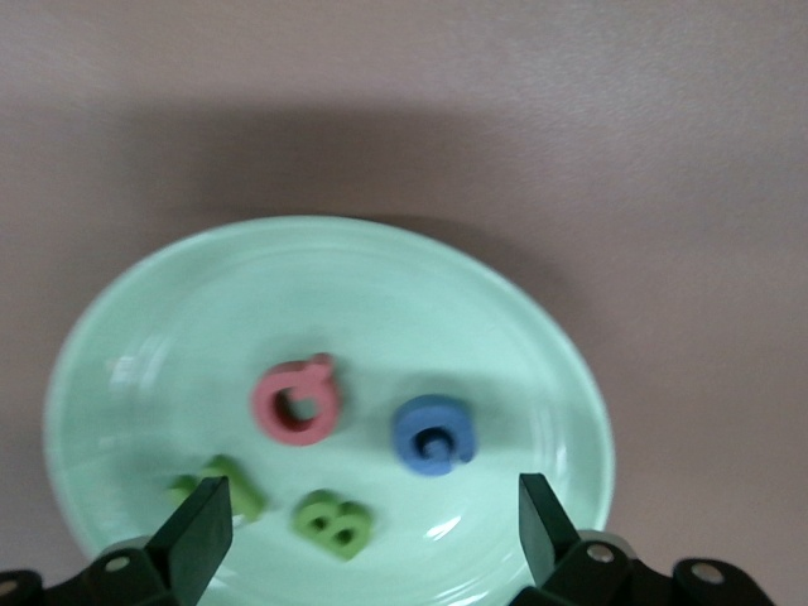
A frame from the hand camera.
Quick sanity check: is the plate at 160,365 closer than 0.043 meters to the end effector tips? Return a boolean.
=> false
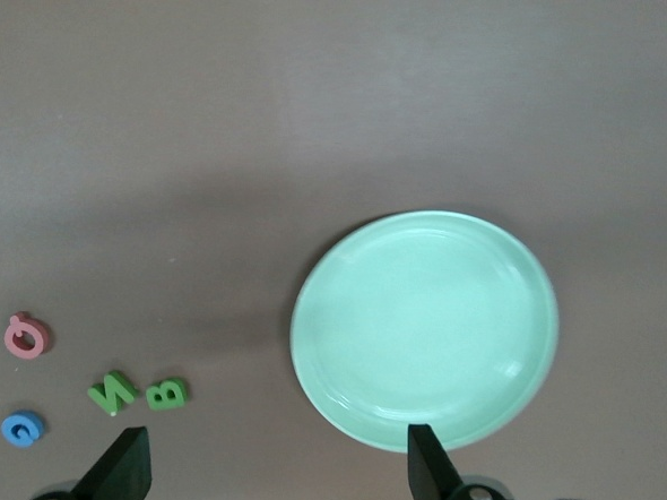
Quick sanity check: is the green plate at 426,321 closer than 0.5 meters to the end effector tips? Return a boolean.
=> true
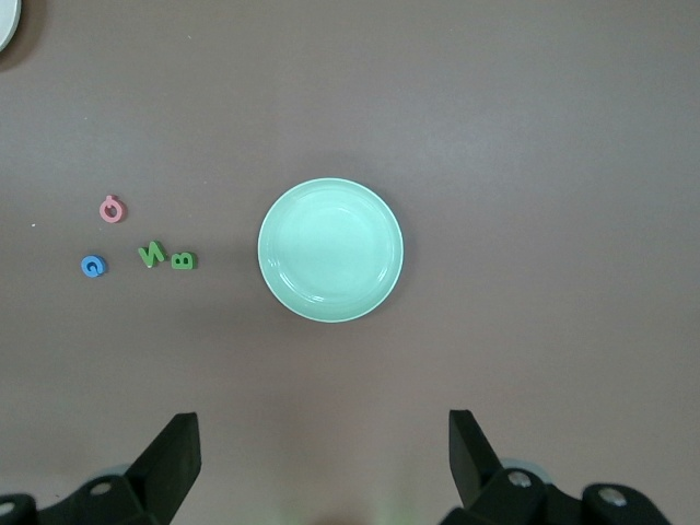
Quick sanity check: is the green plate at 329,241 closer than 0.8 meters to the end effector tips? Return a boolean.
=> true
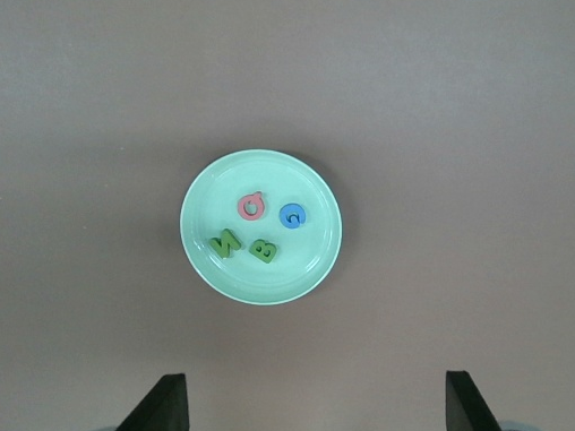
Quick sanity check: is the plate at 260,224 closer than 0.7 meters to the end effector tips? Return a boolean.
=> true
